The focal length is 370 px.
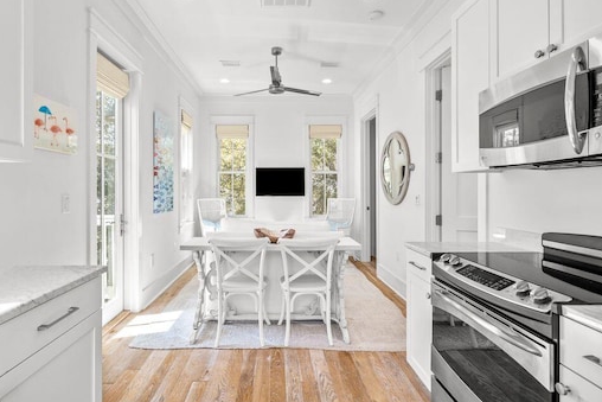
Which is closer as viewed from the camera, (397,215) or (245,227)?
(397,215)

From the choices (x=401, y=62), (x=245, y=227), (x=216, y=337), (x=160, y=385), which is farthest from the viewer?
(x=245, y=227)

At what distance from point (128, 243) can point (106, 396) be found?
155 cm

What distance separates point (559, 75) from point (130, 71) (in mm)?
3375

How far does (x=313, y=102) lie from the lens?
6588 millimetres

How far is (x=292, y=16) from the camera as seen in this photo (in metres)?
3.53

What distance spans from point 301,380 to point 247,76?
4.31 metres

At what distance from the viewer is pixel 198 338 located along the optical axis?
289 centimetres

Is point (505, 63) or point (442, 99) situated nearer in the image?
point (505, 63)

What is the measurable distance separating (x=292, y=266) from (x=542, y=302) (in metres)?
2.20

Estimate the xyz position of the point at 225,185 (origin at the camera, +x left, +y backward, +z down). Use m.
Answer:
(1.39, -6.61, -0.28)

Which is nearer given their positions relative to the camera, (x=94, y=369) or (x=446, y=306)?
(x=94, y=369)

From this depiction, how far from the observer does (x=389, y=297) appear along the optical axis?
4131 millimetres

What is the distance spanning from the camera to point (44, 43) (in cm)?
200

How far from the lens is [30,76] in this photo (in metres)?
1.40

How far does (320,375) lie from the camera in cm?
241

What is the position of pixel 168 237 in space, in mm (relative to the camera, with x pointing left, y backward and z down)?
(1629, -4398, 450)

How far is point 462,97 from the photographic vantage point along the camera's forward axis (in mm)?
2286

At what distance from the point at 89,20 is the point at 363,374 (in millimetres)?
3088

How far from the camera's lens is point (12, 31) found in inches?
51.0

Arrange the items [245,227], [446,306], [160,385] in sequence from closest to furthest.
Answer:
[446,306] → [160,385] → [245,227]

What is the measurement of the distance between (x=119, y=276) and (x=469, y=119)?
316 cm

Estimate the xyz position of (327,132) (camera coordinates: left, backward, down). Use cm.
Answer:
(-46, -660, -124)
